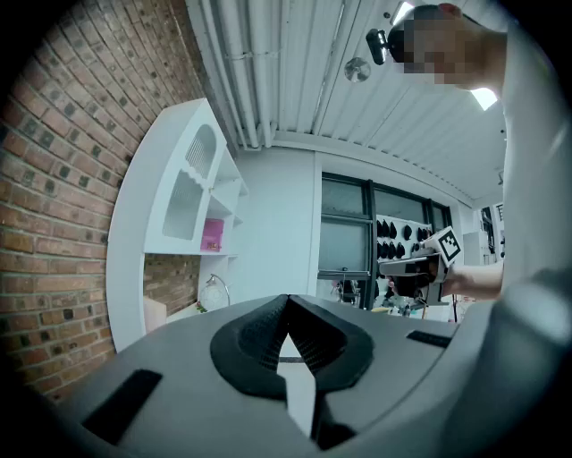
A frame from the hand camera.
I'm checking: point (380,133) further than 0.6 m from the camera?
yes
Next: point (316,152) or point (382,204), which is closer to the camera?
point (316,152)
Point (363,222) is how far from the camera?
1.88 m
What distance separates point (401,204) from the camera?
2.18 m
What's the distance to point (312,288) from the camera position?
1.38 m
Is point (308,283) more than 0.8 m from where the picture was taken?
yes
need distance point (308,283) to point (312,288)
0.07 m
